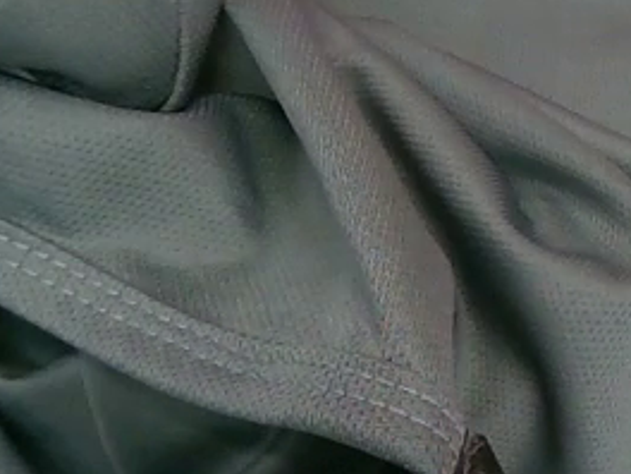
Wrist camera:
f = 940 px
1. Say the depth of point 132,58. Tell me briefly.
The depth is 0.165 m.
2. When you look at this photo, can you tell me which of the two, point 376,286 or point 218,463, is positioned farther away from the camera that took it? Tell me briefly.
It's point 218,463.
3. Relative to point 228,389, how far back does point 326,460 sit? Tell me briefly.
Something like 0.031 m.
4. Give the 3D distance separating point 228,389 and point 326,460. Tell me briefly.
Approximately 0.038 m.
5. How far off is point 474,161 from whoever took this picture? Tell me briefly.
Its depth is about 0.178 m.
6. Camera-to-point 510,310 range? Tell me briefly.
Point 510,310 sits about 0.168 m away.
